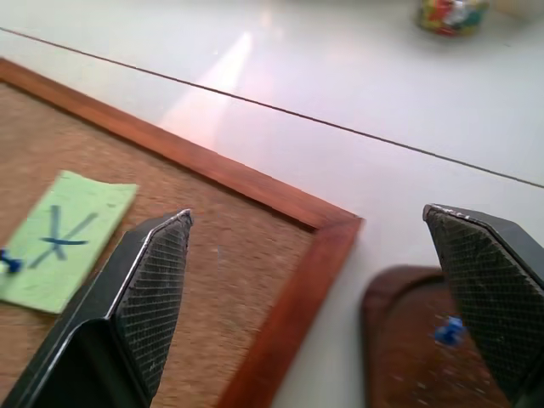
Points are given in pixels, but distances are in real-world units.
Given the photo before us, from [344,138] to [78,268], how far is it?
169mm

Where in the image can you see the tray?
(425,357)

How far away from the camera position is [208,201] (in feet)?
0.609

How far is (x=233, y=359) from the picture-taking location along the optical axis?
0.139 meters

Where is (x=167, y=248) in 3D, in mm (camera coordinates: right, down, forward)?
(-25, 11, 82)

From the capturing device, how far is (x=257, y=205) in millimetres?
184

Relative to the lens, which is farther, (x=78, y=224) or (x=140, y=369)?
(x=78, y=224)

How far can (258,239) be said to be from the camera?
0.172m

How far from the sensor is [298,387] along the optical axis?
0.437ft

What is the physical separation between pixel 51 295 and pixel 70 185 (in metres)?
0.068

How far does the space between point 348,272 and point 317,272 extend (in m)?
0.016

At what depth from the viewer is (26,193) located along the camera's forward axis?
0.629 ft

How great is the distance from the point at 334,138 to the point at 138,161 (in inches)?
4.86

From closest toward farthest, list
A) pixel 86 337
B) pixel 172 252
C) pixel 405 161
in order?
pixel 86 337, pixel 172 252, pixel 405 161

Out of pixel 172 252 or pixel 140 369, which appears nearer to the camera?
pixel 140 369

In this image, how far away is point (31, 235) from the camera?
17.4 cm

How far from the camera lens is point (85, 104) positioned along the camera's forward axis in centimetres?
23.4

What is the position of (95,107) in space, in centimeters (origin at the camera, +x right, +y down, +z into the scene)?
(-12.0, -6.7, 23.2)
